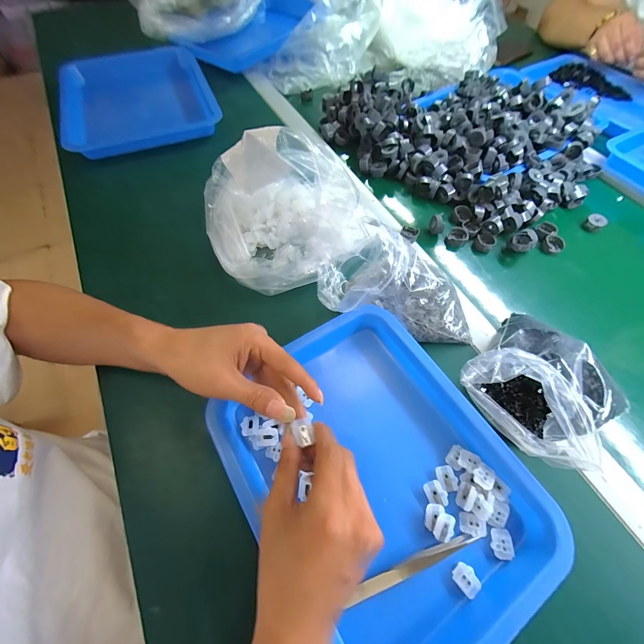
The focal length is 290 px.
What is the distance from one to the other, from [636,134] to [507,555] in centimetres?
73.4

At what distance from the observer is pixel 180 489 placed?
0.874ft

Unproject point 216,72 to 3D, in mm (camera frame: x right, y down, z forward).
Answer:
(-215, -510, 592)

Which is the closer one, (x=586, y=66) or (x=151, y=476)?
(x=151, y=476)

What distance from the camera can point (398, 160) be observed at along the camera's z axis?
48.5cm

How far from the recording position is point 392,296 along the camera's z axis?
36.3cm

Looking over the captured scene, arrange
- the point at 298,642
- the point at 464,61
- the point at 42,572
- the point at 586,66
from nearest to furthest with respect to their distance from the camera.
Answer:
the point at 298,642, the point at 42,572, the point at 464,61, the point at 586,66

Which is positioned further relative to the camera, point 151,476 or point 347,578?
point 151,476

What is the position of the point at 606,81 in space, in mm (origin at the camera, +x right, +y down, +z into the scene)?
(641, -541, 653)

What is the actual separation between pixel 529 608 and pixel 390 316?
0.261m

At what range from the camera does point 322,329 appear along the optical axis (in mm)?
327

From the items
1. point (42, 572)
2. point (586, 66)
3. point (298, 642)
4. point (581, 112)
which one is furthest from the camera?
point (586, 66)

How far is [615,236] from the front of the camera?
522 millimetres

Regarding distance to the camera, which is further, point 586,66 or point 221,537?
point 586,66

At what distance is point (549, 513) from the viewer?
24.4 centimetres

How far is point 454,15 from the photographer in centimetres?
58.3

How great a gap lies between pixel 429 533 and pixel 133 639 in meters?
0.272

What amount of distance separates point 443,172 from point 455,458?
424 mm

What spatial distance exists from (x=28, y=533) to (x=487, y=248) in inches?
22.68

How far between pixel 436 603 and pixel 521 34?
4.210ft

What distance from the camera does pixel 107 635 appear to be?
23.9 cm

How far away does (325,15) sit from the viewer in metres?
0.587

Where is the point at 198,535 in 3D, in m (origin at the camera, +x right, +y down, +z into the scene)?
(-0.108, 0.187, 0.254)
